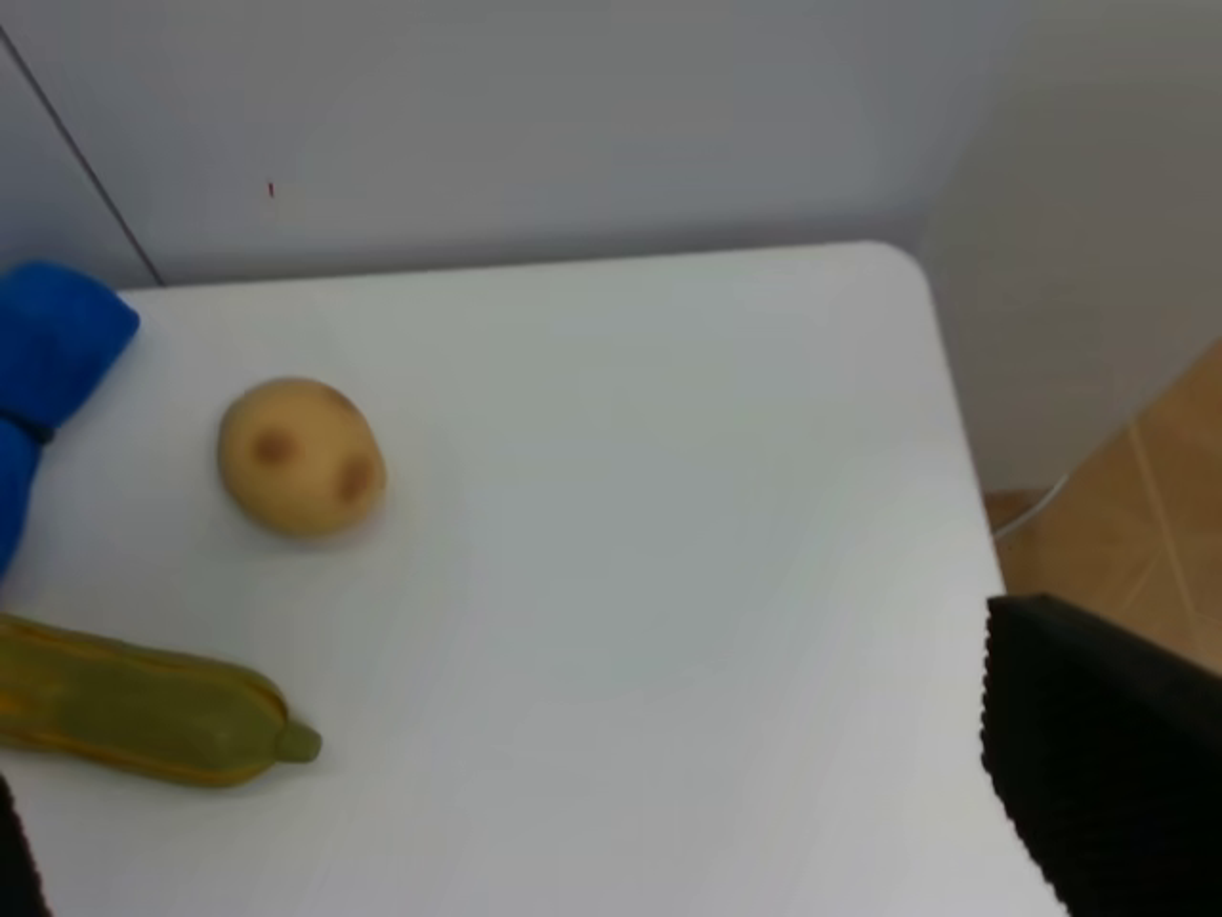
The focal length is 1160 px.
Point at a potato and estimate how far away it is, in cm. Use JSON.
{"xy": [298, 457], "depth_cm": 52.1}
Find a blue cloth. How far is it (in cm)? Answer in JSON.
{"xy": [48, 373], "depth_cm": 54.5}
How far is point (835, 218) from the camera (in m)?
0.607
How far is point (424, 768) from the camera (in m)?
0.497
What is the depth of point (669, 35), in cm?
47.5
